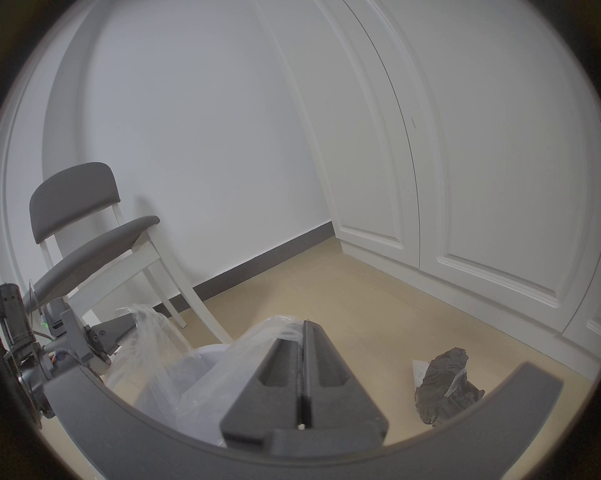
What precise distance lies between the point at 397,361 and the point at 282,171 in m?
0.822

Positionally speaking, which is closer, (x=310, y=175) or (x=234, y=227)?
(x=234, y=227)

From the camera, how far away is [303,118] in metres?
0.518

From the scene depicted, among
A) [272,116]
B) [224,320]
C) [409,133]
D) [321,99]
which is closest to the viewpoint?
[409,133]

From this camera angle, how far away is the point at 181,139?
53.9 centimetres

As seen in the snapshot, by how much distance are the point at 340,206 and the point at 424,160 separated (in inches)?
13.80

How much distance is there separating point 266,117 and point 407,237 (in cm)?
78.1

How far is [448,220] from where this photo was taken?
24.8 centimetres

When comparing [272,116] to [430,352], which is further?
[272,116]

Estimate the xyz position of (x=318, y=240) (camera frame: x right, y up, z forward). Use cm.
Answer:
(10.6, -0.1, 91.6)

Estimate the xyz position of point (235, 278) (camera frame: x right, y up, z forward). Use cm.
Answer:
(-32.8, -19.4, 77.3)

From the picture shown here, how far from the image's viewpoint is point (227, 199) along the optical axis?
0.684m

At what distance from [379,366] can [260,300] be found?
483mm

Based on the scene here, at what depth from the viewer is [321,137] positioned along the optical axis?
0.490 meters

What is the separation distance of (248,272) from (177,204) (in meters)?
0.470

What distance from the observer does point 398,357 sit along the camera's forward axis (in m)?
0.268

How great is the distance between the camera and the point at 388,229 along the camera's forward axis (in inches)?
16.36

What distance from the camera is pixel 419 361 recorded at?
8.92 inches

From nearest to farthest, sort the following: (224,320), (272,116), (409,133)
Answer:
(409,133)
(224,320)
(272,116)

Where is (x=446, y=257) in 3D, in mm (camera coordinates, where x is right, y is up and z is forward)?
(320, -38, 278)

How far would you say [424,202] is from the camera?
283 millimetres

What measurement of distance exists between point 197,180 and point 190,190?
1.98 inches

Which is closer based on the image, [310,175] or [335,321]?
[335,321]
